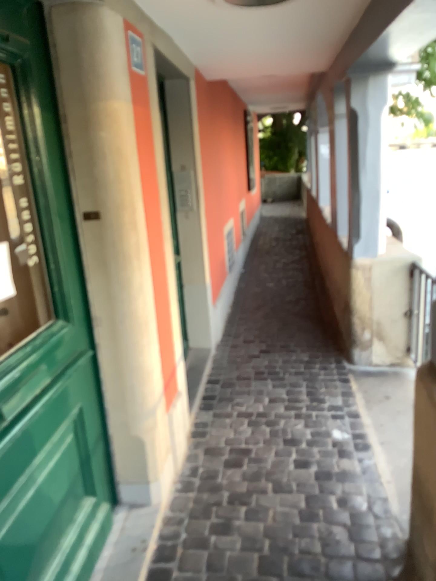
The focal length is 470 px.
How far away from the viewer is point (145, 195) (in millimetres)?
1983

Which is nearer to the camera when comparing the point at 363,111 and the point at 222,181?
the point at 363,111

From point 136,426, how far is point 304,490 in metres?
0.81

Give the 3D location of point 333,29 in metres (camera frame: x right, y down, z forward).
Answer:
(0.58, -1.30, 2.38)

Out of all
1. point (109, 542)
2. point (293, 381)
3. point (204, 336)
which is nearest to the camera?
point (109, 542)

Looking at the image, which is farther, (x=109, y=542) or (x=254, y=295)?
(x=254, y=295)

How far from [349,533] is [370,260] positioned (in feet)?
5.72

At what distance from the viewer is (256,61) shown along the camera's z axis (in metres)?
3.13

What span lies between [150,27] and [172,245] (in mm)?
996

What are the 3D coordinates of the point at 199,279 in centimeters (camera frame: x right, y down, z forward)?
(-14, -7, 348)

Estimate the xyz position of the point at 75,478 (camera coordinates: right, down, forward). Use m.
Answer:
(-0.50, 0.66, 1.64)

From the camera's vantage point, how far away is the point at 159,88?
289cm

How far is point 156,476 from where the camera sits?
2.05m

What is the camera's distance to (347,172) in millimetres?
3070

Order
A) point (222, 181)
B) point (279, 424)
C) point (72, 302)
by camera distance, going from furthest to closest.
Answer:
point (222, 181) > point (279, 424) > point (72, 302)

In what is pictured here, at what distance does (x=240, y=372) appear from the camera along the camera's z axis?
3314 millimetres

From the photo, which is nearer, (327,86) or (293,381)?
(293,381)

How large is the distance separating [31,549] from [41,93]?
4.47 ft

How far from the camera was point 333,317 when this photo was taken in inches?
157

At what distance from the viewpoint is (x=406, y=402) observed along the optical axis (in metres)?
2.81

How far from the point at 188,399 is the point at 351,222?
1.55m

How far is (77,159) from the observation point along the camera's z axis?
166cm

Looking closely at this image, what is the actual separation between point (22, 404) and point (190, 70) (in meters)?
2.58
